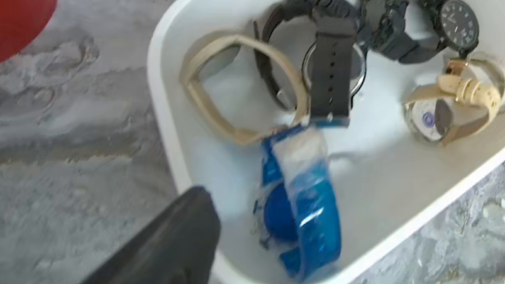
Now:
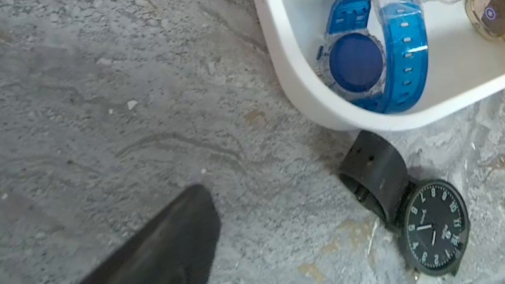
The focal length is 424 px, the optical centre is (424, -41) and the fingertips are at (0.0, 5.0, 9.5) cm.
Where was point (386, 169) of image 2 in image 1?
out of view
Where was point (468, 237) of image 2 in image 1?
out of view
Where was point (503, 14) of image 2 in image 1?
[442, 117]
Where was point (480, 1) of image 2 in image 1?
[418, 110]
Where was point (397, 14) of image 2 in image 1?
[305, 186]
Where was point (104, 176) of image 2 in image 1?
out of view
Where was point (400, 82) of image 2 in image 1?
[315, 249]
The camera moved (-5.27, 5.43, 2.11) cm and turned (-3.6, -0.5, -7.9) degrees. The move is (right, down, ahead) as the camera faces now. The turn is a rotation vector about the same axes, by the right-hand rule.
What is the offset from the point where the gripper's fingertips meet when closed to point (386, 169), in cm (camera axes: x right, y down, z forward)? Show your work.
In image 1: out of view, so can't triangulate
Depth by eye ~ 19.0 cm
Right of the camera ~ -1.7 cm
Down from the camera ~ 8.8 cm
From the fingertips = (right, down, depth) - fingertips = (-1.7, 8.8, 19.0) - (0.0, 5.0, 9.5) = (-1.7, 3.8, 9.5) cm
Between the fingers? no
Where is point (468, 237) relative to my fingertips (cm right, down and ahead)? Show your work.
In image 1: out of view, so can't triangulate
Depth by eye ~ 21.8 cm
Right of the camera ~ 2.3 cm
Down from the camera ~ 13.4 cm
From the fingertips = (right, down, depth) - fingertips = (2.3, 13.4, 21.8) - (0.0, 5.0, 9.5) = (2.3, 8.4, 12.3) cm
Between the fingers? no
